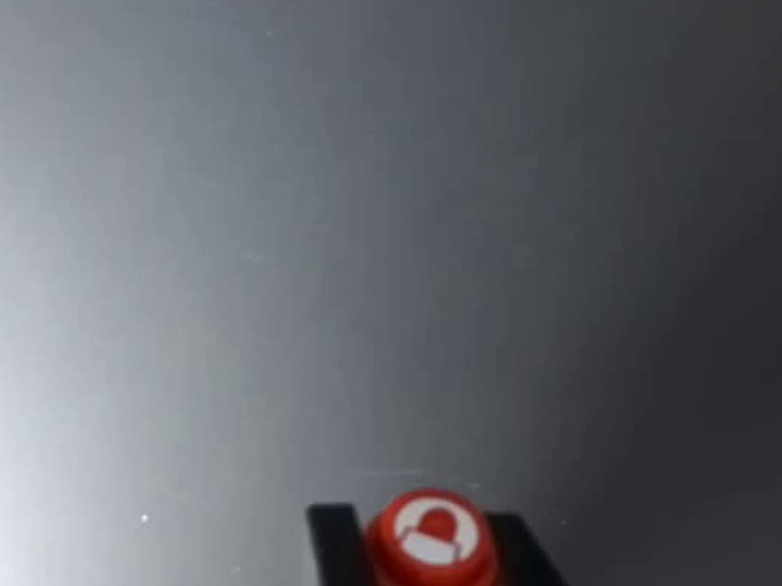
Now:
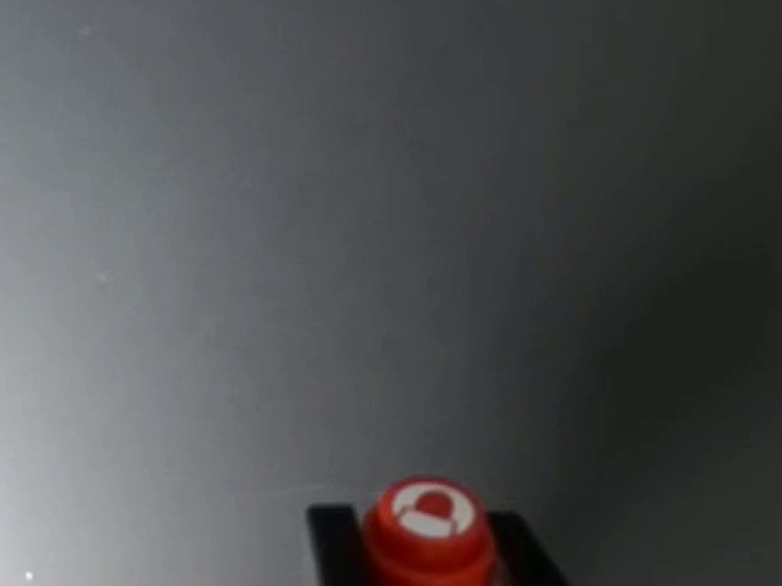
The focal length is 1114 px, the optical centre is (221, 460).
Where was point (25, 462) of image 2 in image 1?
[156, 414]
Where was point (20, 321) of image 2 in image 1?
[172, 286]
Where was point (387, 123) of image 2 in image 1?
[539, 147]
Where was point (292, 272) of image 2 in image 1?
[428, 272]
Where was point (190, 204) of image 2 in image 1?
[344, 199]
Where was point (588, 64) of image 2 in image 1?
[735, 115]
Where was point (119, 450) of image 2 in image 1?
[244, 414]
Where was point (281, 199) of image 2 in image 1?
[429, 205]
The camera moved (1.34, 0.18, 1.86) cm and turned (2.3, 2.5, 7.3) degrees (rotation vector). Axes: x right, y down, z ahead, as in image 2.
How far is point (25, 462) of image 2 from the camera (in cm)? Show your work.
Same point in image 1: (156, 414)
Lens distortion: small
With the camera's turn undone = (156, 414) rotated by (-2.3, -2.5, -7.3) degrees = (105, 470)
Parallax in x = 105 − 25 = 80 px
Pixels from centre = 105 − 221 = -116 px
Depth = (focal length × move right − pixels from centre × move ahead) ÷ parallax = (1114 × 1.34 − (-116) × 1.86) ÷ 80 = (1492.76 − (-215.76)) ÷ 80 = 1708.52 ÷ 80 = 21.4 cm
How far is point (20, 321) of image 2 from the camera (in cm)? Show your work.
Same point in image 1: (172, 286)
Lens distortion: small
With the camera's turn undone = (172, 286) rotated by (-2.3, -2.5, -7.3) degrees = (105, 342)
Parallax in x = 105 − 20 = 85 px
Pixels from centre = 105 − 221 = -116 px
Depth = (focal length × move right − pixels from centre × move ahead) ÷ parallax = (1114 × 1.34 − (-116) × 1.86) ÷ 85 = (1492.76 − (-215.76)) ÷ 85 = 1708.52 ÷ 85 = 20.1 cm
